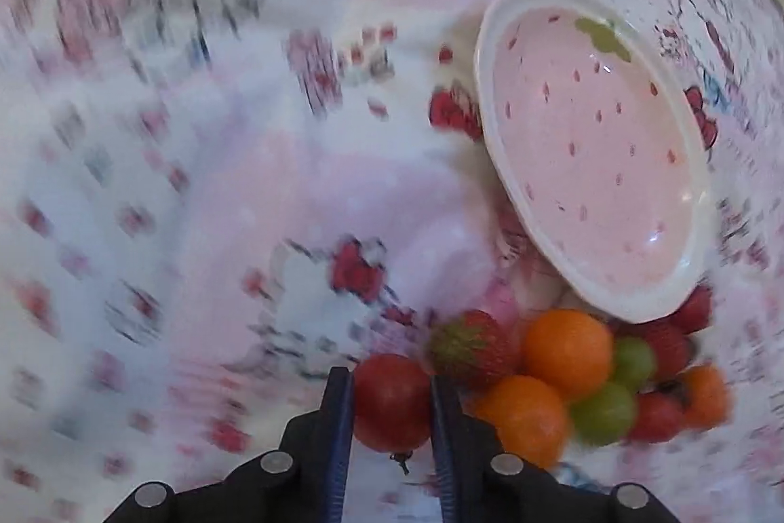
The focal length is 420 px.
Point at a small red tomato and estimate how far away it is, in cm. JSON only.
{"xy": [392, 383], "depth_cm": 11.2}
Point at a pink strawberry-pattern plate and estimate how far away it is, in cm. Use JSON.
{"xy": [591, 136], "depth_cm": 21.5}
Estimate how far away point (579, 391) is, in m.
0.16
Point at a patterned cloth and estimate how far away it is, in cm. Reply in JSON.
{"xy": [169, 163], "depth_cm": 11.7}
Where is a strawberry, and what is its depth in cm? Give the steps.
Position in the image: (471, 350)
Opposite edges: (453, 319), (489, 385)
Span in the image = sqrt((489 - 453)^2 + (385 - 319)^2) = 75 px
Actual span: about 2.8 cm
Depth = focal length * actual span / span in the image = 420 * 2.8 / 75 = 15.7 cm
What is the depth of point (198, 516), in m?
0.06
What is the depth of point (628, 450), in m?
0.19
